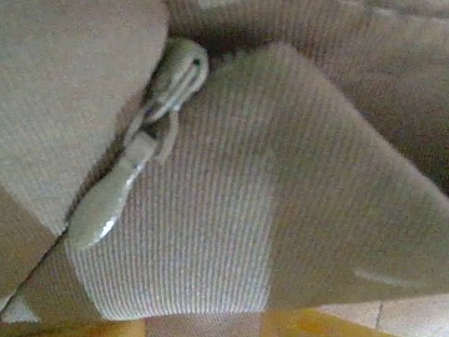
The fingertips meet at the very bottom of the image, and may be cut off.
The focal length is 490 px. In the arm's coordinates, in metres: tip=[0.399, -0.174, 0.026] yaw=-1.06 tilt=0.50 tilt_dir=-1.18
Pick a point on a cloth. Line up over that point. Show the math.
Cloth: at (212, 215)
Where the gripper would land: (183, 307)
Gap right in the picture ≈ -0.004 m
Gap up in the picture ≈ 0.036 m
Picture right, in the arm's axes = (cos(yaw), sin(yaw)) = (cos(-1.06), sin(-1.06)) = (0.489, -0.872)
Picture up, in the arm's axes = (-sin(yaw), cos(yaw)) = (0.872, 0.489)
Move = gap right * picture right + gap up * picture up = -0.004 * (0.489, -0.872) + 0.036 * (0.872, 0.489) = (0.029, 0.021) m
Goal = tip + move = (0.399, -0.174) + (0.029, 0.021) = (0.428, -0.153) m
Length of the move = sqrt(0.029^2 + 0.021^2) = 0.036 m
Already lined up (within 0.02 m)? 0.036 >= 0.02, so no
